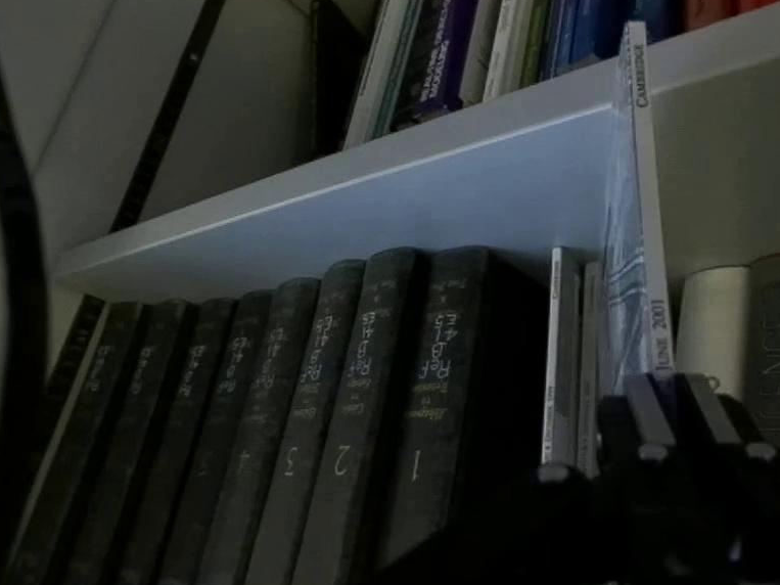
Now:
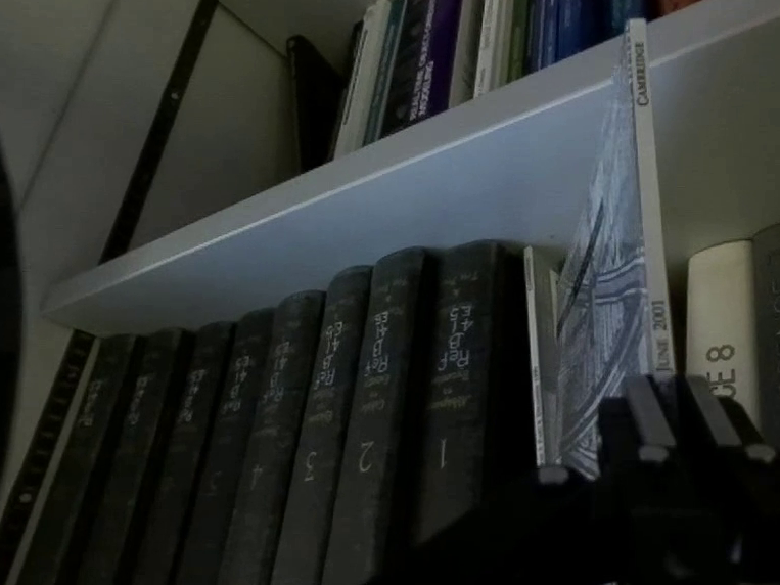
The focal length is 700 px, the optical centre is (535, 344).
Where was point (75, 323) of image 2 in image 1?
[86, 289]
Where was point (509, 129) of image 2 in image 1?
[494, 148]
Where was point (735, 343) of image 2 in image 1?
[721, 375]
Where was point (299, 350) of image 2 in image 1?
[292, 338]
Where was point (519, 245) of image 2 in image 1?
[513, 254]
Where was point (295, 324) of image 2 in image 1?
[290, 311]
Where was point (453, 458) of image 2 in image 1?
[425, 472]
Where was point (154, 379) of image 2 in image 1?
[158, 351]
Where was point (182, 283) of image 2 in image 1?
[182, 262]
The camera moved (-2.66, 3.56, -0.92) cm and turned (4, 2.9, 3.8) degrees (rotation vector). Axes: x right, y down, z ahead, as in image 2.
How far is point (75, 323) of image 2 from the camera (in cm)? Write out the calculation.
In image 1: (86, 289)
Lens distortion: small
With the camera's turn undone = (86, 289) rotated by (-4, -2.9, -3.8) degrees = (34, 369)
Disparity in y = 369 − 323 = 46 px
Pixels from centre = 369 − 344 = 25 px
Depth = (focal length × move down − pixels from centre × move ahead) ÷ disparity = (700 × 3.56 − 25 × (-0.92)) ÷ 46 = (2492 − (-23)) ÷ 46 = 2515 ÷ 46 = 54.7 cm
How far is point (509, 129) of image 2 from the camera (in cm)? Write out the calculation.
In image 1: (494, 148)
Lens distortion: small
With the camera's turn undone = (494, 148) rotated by (-4, -2.9, -3.8) degrees = (448, 203)
Disparity in y = 203 − 129 = 74 px
Pixels from centre = 203 − 344 = -141 px
Depth = (focal length × move down − pixels from centre × move ahead) ÷ disparity = (700 × 3.56 − (-141) × (-0.92)) ÷ 74 = (2492 − 129.72) ÷ 74 = 2362.28 ÷ 74 = 31.9 cm
